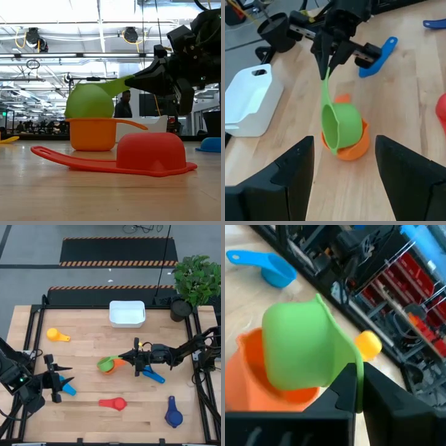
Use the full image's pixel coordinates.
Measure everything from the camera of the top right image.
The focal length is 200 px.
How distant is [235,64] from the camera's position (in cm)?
299.1

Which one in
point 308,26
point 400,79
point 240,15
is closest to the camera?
point 308,26

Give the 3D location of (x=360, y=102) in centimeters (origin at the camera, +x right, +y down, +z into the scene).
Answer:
(5.6, -1.8, 44.8)

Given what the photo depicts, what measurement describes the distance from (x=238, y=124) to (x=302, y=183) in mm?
437

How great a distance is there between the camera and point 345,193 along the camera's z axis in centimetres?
33.7

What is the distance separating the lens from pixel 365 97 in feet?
1.48

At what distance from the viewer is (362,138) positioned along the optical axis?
1.123ft

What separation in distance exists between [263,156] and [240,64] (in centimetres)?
285.3

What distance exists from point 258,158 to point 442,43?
501mm

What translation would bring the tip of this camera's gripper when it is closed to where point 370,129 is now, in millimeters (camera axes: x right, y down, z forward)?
(62, 18, 286)

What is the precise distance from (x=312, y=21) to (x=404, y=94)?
0.23m

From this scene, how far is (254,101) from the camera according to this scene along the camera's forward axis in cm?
59.8

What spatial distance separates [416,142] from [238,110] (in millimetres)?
479

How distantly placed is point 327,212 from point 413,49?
0.41 m

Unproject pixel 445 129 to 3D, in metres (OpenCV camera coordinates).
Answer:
(0.185, 0.032, 0.340)

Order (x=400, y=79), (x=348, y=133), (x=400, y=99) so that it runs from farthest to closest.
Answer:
1. (x=400, y=79)
2. (x=400, y=99)
3. (x=348, y=133)

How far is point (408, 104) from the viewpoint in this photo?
1.309 feet

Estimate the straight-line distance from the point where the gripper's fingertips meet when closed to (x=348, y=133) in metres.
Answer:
0.21

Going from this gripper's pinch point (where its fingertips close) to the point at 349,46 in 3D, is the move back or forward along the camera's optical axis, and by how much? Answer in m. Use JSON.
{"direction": "forward", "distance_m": 0.245}

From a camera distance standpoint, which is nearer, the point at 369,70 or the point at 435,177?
the point at 435,177

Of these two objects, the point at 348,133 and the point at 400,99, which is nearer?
the point at 348,133

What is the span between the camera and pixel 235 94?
0.56 m

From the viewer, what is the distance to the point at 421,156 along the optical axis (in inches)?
3.12

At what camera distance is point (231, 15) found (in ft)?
13.23

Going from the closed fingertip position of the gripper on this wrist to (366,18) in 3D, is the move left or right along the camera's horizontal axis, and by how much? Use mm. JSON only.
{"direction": "right", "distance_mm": 45}

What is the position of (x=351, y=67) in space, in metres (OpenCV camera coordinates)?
(0.043, -0.115, 0.533)
